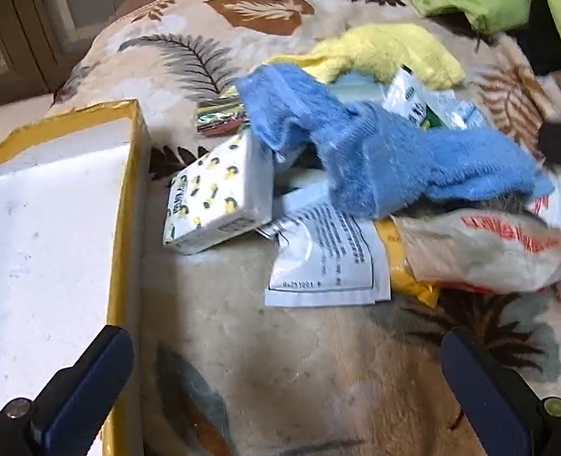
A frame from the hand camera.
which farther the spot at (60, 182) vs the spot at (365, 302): The spot at (60, 182).
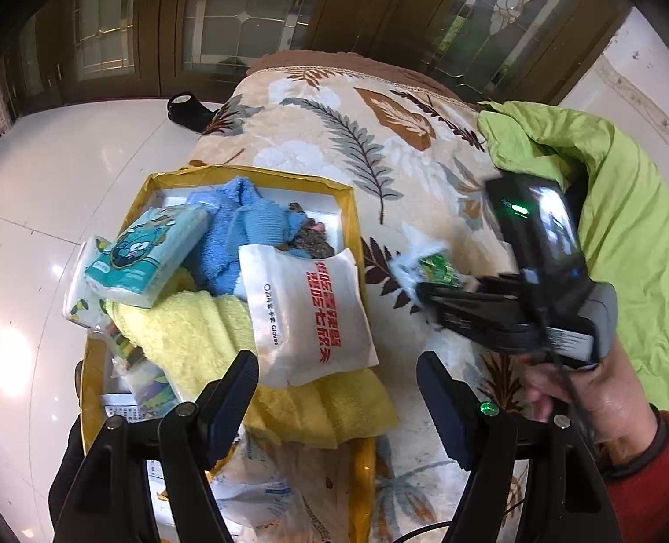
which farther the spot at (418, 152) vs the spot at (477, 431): The spot at (418, 152).
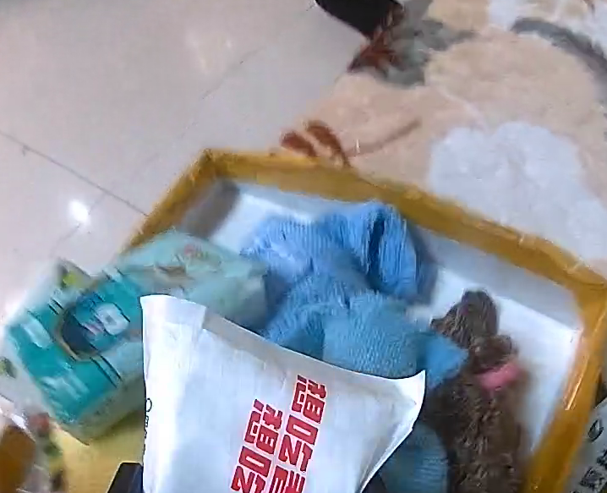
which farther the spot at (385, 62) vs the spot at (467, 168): The spot at (385, 62).
